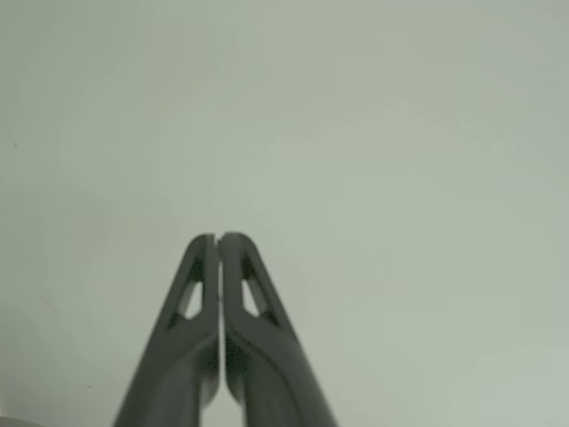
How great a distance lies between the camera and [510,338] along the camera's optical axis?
3.032 feet

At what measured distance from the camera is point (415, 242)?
32.31 inches

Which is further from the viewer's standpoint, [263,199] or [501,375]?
[501,375]

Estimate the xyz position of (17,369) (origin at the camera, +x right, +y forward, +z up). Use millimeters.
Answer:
(-486, 891, -288)

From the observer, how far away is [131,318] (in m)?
0.850

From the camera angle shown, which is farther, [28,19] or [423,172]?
[423,172]

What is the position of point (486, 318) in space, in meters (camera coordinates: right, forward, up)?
(0.330, 0.902, -0.172)

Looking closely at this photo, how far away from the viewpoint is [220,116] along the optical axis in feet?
2.298

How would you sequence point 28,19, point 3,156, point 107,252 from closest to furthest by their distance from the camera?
point 28,19 → point 3,156 → point 107,252

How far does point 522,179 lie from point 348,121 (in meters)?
0.269

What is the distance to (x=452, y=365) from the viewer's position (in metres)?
0.945

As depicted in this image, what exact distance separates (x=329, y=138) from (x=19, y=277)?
21.15 inches

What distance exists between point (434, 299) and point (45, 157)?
25.41 inches

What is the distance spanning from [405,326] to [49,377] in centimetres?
64.0

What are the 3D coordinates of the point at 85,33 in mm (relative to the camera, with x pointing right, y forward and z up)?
(-252, 631, 232)

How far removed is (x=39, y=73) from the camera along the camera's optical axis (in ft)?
2.130

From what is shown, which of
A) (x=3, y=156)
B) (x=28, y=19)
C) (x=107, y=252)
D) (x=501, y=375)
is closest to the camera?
(x=28, y=19)

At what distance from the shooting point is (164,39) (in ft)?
2.117

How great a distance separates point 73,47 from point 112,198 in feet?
0.731

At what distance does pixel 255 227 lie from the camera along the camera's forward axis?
787 mm

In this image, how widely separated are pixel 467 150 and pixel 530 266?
0.234 metres

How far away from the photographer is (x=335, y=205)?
78.1cm
